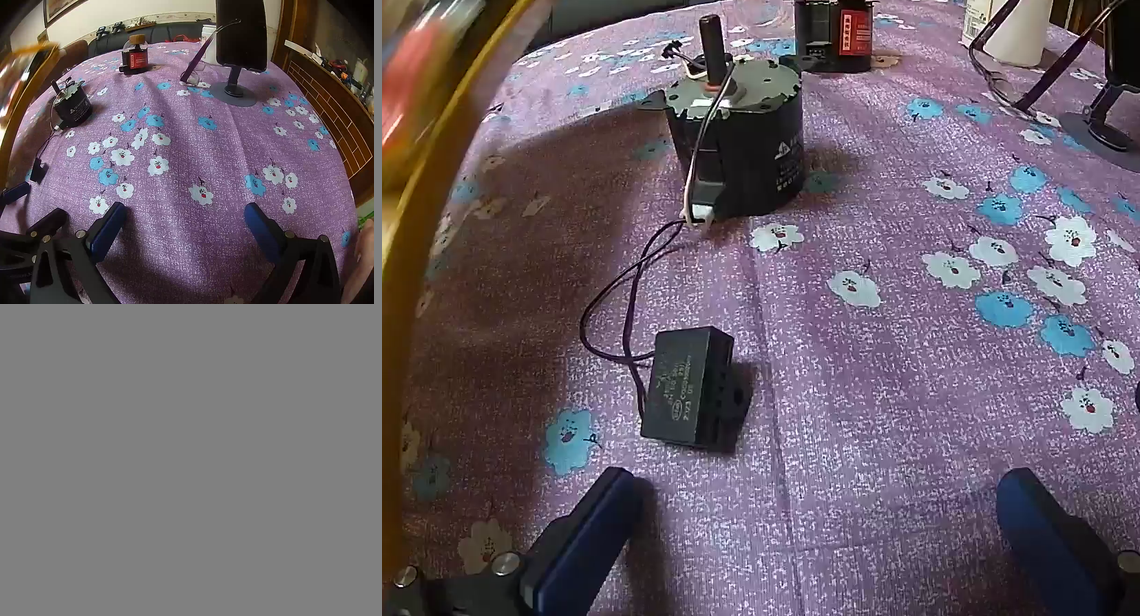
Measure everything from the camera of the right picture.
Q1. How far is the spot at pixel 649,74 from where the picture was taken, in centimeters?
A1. 32.8 cm.

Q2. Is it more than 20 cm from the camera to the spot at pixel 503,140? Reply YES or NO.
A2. YES.

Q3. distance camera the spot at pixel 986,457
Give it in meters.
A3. 0.103 m.

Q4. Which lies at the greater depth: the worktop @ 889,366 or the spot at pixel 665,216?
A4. The spot at pixel 665,216.

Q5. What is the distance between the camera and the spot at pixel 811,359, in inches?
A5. 5.2 in.

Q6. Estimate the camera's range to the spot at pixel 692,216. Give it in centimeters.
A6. 16.2 cm.

